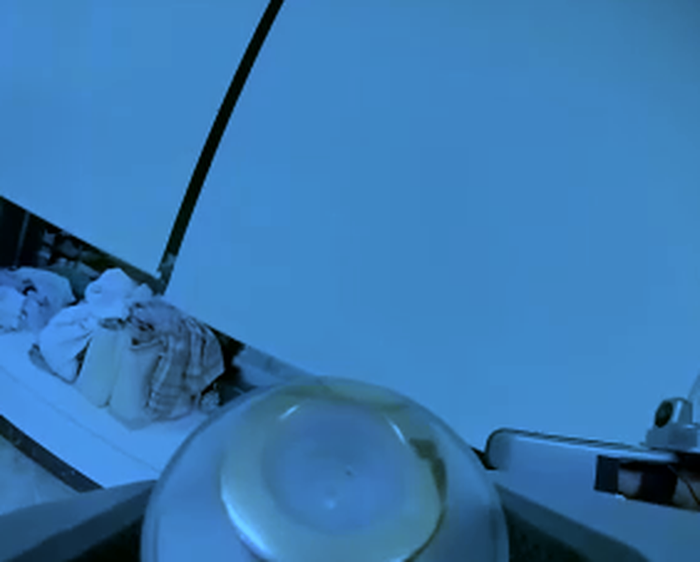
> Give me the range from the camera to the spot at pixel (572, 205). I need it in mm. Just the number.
995
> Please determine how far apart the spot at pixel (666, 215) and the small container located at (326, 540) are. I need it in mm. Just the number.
1368
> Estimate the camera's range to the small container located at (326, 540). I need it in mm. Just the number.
69
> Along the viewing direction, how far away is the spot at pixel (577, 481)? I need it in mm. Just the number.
162
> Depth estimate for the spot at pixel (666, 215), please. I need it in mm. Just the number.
976
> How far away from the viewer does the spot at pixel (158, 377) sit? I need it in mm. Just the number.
902
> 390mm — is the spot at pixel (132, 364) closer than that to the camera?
no
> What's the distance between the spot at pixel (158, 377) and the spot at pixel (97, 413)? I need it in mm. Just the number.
251
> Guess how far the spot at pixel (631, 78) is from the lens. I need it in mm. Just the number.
944
